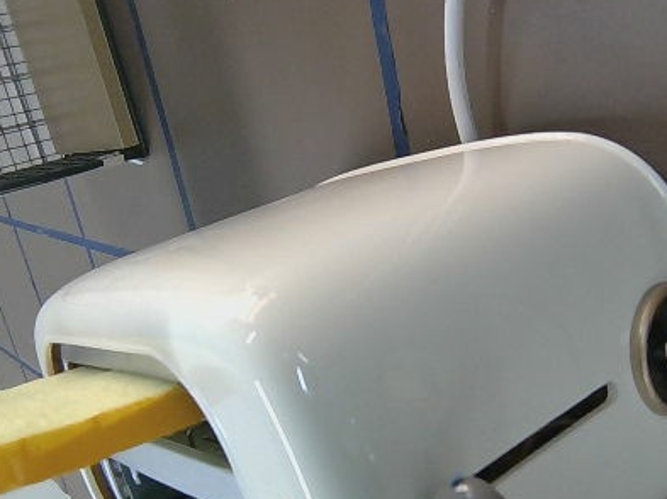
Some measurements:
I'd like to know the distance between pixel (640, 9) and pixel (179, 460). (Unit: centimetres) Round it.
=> The distance from pixel (640, 9) to pixel (179, 460) is 20 cm.
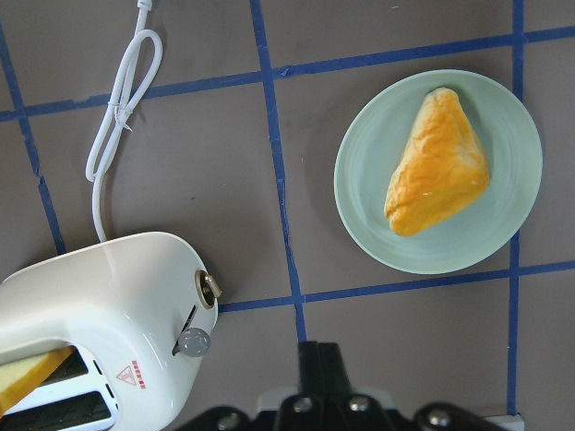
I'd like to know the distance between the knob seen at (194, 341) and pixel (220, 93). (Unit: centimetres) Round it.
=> The distance from the knob seen at (194, 341) to pixel (220, 93) is 23 cm.
